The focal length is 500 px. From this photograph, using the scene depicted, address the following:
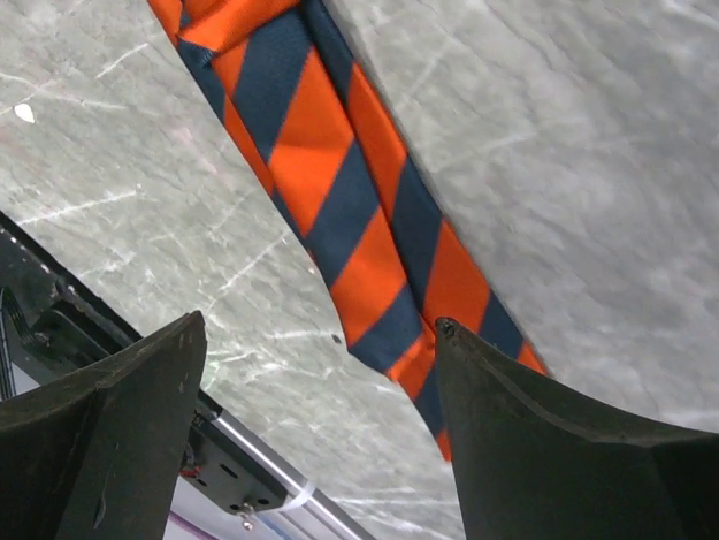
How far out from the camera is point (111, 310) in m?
0.28

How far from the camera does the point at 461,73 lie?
15.4 centimetres

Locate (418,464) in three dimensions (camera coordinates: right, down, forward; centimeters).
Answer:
(3.2, 10.9, 28.2)

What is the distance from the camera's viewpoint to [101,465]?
84 millimetres

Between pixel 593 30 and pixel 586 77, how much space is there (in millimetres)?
13

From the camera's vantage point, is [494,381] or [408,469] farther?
[408,469]

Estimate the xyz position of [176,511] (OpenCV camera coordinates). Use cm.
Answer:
(-15.6, 20.6, 41.8)

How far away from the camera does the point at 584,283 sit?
185 millimetres

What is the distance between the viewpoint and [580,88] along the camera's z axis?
0.483 feet

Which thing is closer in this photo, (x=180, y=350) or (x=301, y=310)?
(x=180, y=350)

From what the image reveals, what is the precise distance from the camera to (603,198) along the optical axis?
0.540ft

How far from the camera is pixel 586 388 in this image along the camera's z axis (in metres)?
0.21

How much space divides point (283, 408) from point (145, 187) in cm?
14.6

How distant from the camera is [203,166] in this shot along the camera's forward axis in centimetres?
20.2

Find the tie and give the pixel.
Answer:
[346,187]

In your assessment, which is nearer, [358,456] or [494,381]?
[494,381]

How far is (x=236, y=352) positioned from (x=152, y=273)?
0.202ft

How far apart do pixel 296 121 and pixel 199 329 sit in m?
0.07
